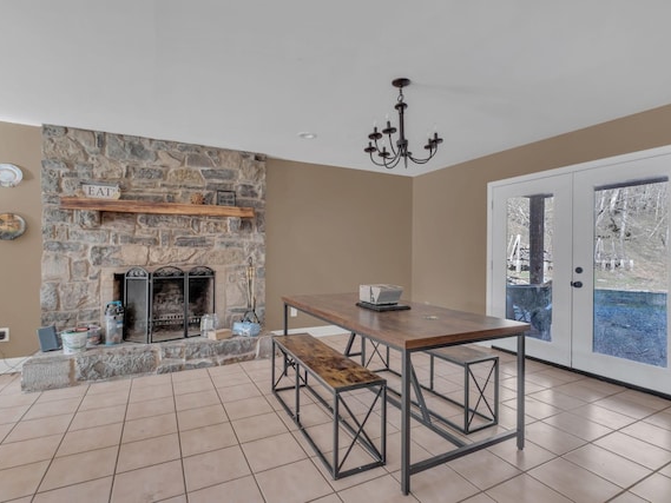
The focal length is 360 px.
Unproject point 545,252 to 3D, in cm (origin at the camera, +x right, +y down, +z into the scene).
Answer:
(221, 1, 377)

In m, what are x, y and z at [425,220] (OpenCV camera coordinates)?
(1.33, -0.45, 5.30)

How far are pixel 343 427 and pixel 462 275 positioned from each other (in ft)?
9.68

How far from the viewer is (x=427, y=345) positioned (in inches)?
67.8

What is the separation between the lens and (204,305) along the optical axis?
4.06m

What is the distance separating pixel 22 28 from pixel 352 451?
3008 mm

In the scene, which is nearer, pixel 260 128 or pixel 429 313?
pixel 429 313

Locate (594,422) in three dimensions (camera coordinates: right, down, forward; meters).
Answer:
(1.81, 1.19, 2.51)

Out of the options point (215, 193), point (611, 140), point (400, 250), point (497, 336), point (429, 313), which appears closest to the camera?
point (497, 336)

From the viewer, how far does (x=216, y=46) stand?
2.10 metres

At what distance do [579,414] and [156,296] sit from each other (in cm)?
398

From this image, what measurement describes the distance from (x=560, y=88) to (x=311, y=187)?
2.91 m

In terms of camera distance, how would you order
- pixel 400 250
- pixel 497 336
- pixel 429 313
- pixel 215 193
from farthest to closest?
pixel 400 250
pixel 215 193
pixel 429 313
pixel 497 336

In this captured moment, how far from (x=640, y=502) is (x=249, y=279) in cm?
362

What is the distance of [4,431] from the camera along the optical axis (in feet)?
7.58

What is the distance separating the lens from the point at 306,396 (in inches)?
114

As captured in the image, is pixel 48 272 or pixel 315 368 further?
pixel 48 272

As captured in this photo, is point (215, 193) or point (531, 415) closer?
point (531, 415)

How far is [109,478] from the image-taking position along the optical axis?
1847mm

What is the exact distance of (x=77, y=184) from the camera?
3.49 metres

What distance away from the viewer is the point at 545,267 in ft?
12.4

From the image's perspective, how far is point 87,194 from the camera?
136 inches

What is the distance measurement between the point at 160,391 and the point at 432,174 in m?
4.26
